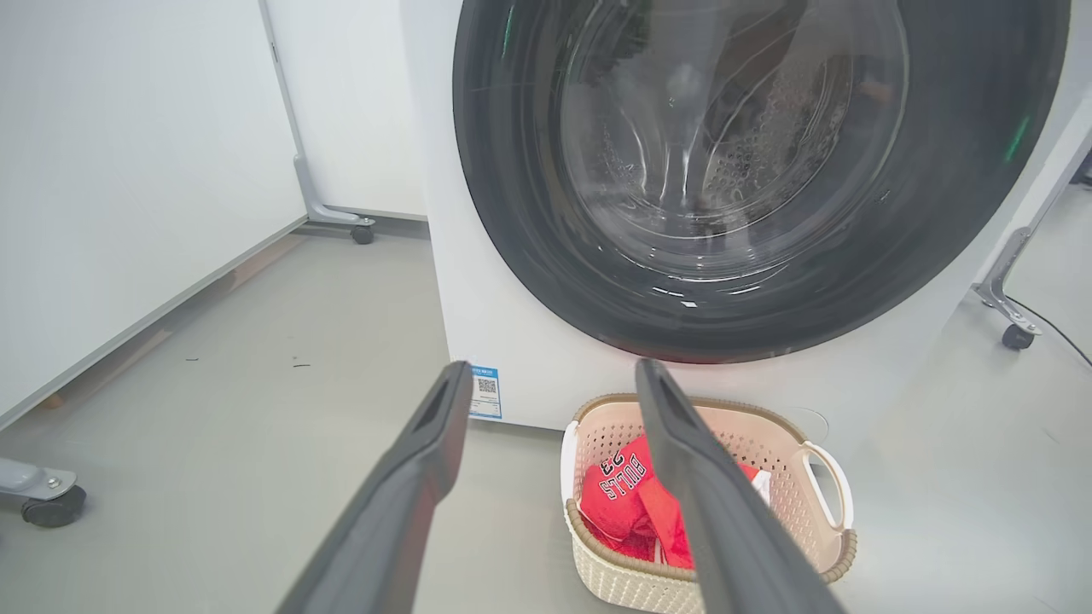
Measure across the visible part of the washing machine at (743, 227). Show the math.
Physical size: about 53.5 cm
Edge pixels: (430, 227), (1003, 227)
Size in the image = 1003 - 430 = 573 px
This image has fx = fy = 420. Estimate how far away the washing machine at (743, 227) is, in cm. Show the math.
Depth = focal length * physical size / size in the image = 420 * 53.5 / 573 = 39.2 cm
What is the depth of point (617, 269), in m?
0.455
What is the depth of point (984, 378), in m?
0.750
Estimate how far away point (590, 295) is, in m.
0.462
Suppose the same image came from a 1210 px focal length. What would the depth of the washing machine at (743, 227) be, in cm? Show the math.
Depth = focal length * physical size / size in the image = 1210 * 53.5 / 573 = 113.0 cm
